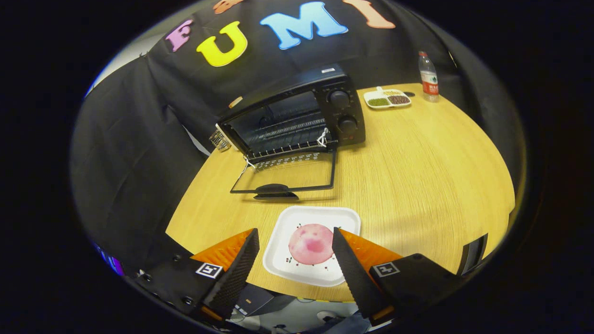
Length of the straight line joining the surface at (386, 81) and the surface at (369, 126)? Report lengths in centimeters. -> Somewhere around 45.2 centimeters.
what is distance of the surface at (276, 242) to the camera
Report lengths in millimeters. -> 232 millimeters.
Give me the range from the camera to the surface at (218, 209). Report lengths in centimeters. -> Maybe 36.3 centimeters.
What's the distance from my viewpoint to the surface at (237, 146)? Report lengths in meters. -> The depth is 0.372 meters.
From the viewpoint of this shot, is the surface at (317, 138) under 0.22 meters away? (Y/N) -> N
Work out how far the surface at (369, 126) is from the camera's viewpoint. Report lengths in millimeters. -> It's 357 millimeters away.
